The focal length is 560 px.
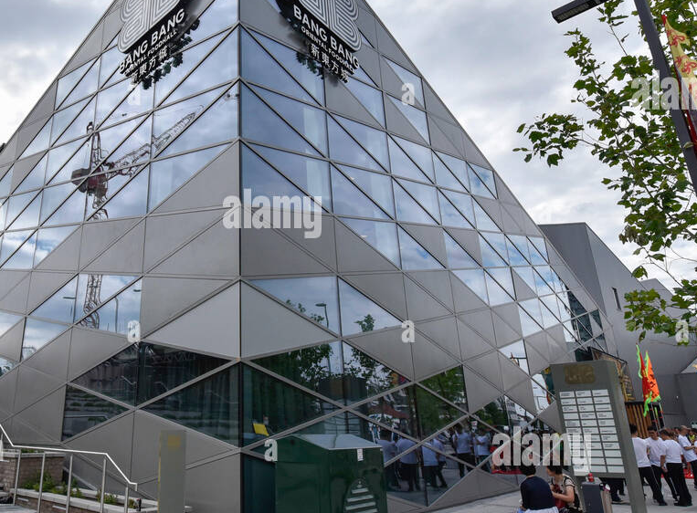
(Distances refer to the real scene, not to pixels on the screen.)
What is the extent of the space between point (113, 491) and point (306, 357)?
4.53m

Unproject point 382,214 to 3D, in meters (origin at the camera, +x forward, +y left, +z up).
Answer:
(14.50, -0.79, 1.07)

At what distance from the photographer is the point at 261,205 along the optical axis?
1080 cm

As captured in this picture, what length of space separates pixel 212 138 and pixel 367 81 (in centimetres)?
683

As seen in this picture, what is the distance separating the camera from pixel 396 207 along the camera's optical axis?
50.2ft

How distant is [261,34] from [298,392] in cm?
801

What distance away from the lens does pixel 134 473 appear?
9.93 m

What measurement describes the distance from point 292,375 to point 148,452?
3.01m

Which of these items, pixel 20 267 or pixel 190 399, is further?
pixel 20 267

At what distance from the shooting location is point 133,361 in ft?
34.5

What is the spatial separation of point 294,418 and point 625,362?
25715 mm

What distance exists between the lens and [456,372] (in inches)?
597

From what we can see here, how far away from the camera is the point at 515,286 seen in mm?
20799

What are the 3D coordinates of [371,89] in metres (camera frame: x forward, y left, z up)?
(16.66, -0.59, 4.92)

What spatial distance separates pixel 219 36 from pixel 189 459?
898 centimetres

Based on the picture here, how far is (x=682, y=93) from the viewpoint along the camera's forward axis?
6.27 m

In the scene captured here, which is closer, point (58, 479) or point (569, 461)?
point (58, 479)

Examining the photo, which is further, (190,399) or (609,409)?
(609,409)

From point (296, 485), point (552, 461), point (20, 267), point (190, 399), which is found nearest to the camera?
point (296, 485)

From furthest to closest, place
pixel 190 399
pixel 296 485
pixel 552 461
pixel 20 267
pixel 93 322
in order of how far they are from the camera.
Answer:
1. pixel 552 461
2. pixel 20 267
3. pixel 93 322
4. pixel 190 399
5. pixel 296 485

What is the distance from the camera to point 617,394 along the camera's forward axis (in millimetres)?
13616

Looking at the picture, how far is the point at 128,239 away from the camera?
11.8m

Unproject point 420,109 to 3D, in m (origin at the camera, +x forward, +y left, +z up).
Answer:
(19.55, -2.36, 5.02)
